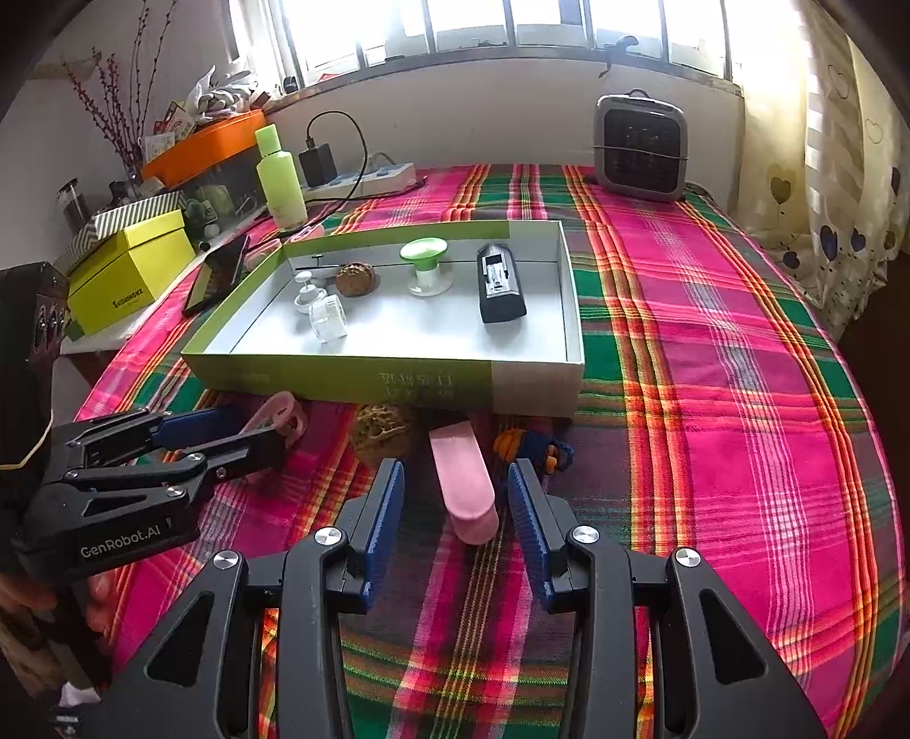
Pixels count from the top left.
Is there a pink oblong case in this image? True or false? true
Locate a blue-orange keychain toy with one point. (534, 449)
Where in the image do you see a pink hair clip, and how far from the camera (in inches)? (279, 418), 6.4 in
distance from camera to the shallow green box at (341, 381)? Along the camera's viewing axis, the shallow green box at (341, 381) is 6.5 in out.
